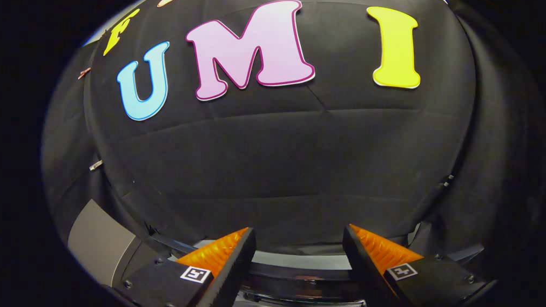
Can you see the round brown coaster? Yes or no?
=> no
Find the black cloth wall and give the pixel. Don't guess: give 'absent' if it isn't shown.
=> 296,166
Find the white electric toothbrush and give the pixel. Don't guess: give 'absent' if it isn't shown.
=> absent
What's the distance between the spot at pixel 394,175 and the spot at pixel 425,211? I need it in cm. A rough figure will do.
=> About 36 cm.
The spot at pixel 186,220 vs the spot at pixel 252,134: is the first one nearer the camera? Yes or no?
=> no
